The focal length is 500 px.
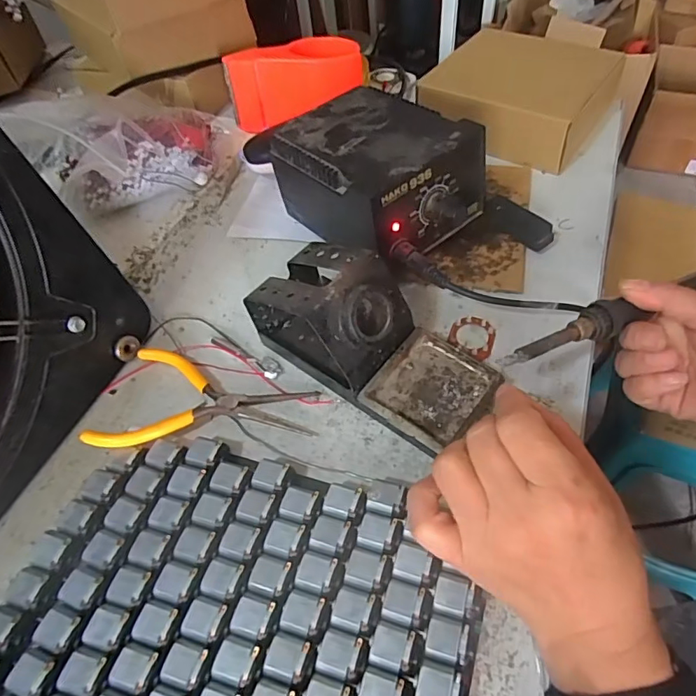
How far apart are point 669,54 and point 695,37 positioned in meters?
0.09

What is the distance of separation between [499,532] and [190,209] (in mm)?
410

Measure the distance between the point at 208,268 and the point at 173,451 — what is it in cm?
17.9

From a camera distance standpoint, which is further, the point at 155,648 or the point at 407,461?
the point at 407,461

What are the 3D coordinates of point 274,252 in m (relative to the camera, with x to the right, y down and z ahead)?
(-0.063, -0.083, 0.436)

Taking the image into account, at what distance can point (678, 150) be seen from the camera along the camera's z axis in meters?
1.51

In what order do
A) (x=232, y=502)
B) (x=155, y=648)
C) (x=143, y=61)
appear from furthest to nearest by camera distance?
(x=143, y=61)
(x=232, y=502)
(x=155, y=648)

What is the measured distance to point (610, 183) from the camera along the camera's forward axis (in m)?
0.45

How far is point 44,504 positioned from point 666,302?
39.4cm

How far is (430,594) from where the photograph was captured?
25.4 cm

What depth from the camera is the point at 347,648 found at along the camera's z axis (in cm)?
24.1

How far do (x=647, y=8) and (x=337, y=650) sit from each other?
1.80m

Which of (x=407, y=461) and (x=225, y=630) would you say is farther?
(x=407, y=461)

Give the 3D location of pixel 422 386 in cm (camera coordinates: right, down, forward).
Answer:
(5.0, 2.6, 32.9)

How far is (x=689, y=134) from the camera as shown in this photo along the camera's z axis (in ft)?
4.86

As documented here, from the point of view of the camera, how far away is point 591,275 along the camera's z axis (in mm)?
382

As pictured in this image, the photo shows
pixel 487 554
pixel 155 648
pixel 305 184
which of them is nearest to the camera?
pixel 487 554

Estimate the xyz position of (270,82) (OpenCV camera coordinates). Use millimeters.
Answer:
(-78, -271, 512)

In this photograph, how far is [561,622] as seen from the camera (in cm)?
21.8

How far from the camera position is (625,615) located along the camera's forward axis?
0.21 metres

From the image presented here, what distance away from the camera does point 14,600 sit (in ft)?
0.91

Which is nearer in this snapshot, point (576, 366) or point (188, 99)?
point (576, 366)

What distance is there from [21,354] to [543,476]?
0.30 meters
